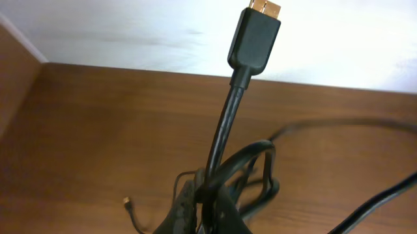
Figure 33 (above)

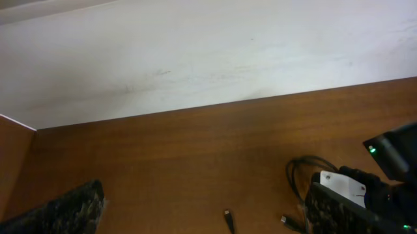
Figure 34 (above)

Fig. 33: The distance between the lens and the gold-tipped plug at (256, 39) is 9.1 centimeters.
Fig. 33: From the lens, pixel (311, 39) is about 53.9 centimeters away.
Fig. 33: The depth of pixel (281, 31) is 52.4 centimeters.
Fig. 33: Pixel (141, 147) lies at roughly 58.7 centimeters from the camera.
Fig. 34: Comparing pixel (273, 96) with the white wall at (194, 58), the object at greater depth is pixel (273, 96).
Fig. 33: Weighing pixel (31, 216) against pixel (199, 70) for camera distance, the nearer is pixel (31, 216).
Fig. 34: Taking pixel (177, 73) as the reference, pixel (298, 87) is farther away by 8.1 centimeters.
